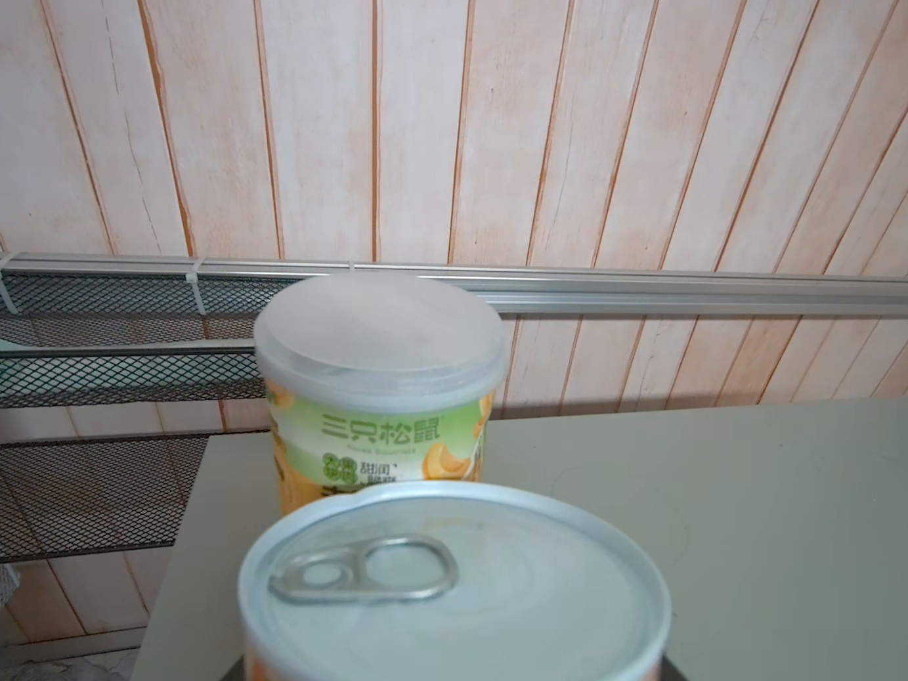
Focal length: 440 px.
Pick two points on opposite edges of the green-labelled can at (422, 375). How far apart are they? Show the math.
Physical size ~ 6.6 cm
Endpoints: (268, 401), (508, 361)
Size in the image = sqrt((508 - 268)**2 + (401 - 361)**2) = 243 px
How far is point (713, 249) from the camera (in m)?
0.442
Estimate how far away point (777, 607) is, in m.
0.170
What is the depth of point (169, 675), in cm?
13.0
